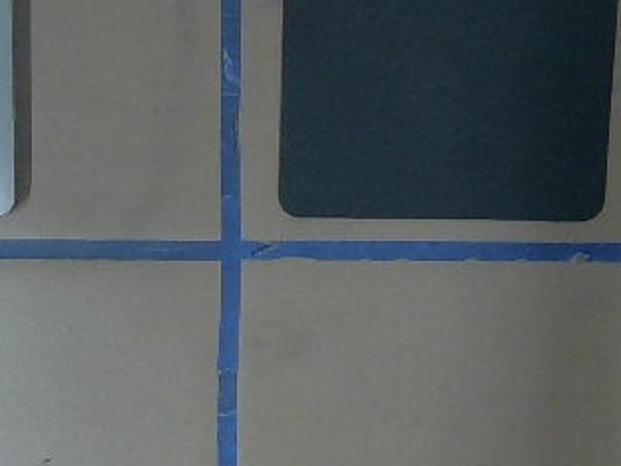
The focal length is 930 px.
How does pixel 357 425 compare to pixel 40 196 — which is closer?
pixel 40 196

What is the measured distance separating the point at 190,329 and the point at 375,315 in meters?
0.095

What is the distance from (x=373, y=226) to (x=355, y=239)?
11 millimetres

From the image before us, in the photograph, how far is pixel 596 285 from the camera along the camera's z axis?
19.35 inches

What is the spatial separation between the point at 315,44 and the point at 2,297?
19.9 cm

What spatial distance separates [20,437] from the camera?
0.459 m

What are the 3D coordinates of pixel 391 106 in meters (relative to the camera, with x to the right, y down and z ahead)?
(0.039, -0.062, 0.470)

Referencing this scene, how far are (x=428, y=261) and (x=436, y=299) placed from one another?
0.066 feet

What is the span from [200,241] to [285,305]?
5.4 cm

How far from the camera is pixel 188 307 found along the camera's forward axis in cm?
46.5

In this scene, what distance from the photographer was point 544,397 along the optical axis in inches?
19.41

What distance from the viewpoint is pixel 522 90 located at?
47.8 cm

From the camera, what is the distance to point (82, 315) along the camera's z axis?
459 mm

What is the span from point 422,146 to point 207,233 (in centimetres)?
11.5

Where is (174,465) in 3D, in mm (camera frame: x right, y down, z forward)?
(-70, 121, 470)

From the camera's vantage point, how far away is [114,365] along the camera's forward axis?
0.463 meters

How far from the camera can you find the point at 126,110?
1.491ft

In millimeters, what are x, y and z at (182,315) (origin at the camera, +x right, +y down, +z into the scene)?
(-65, 42, 465)

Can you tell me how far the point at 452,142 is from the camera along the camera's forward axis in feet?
1.559
